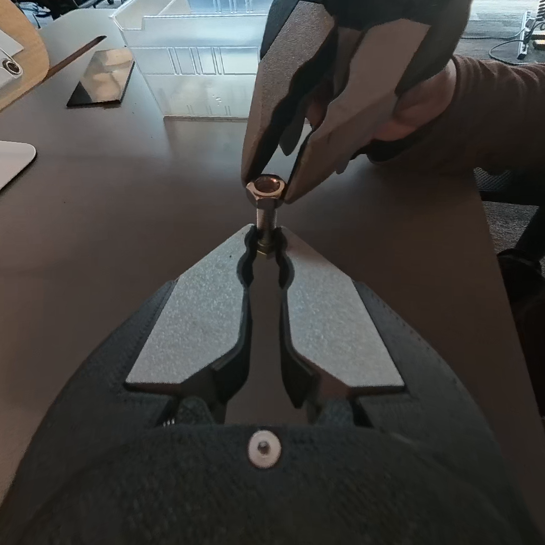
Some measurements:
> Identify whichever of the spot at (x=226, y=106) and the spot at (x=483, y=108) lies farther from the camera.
The spot at (x=226, y=106) is further.
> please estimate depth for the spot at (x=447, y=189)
About 254 mm.
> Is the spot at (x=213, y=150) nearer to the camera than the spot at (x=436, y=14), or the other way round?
the spot at (x=436, y=14)
